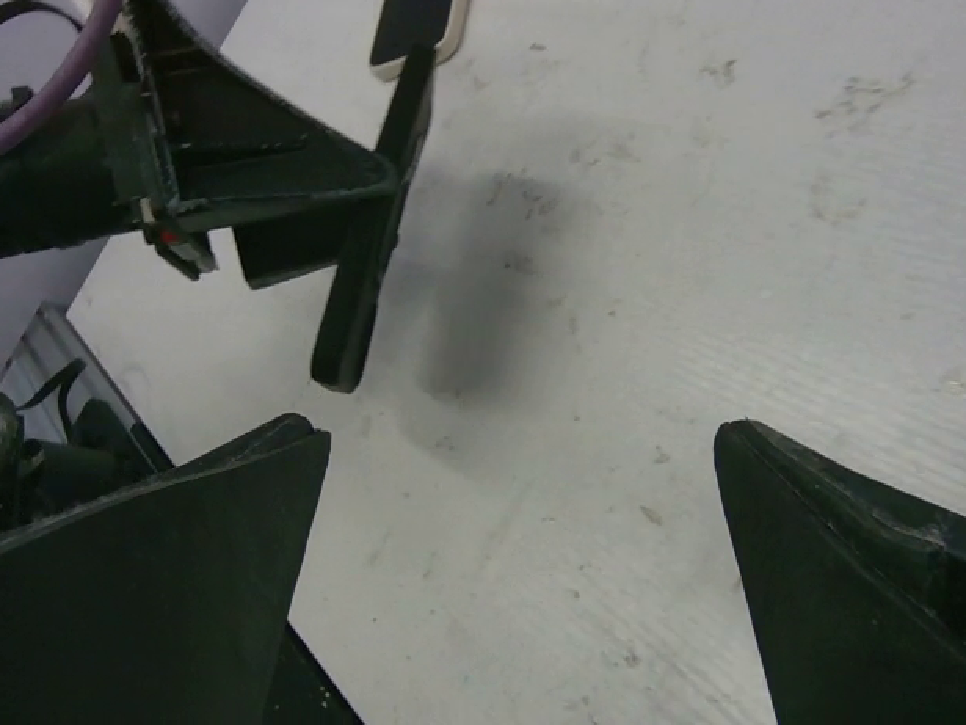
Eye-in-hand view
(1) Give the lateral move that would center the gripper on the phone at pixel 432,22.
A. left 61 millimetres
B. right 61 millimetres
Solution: A
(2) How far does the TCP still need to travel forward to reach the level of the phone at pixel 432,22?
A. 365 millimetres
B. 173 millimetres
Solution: A
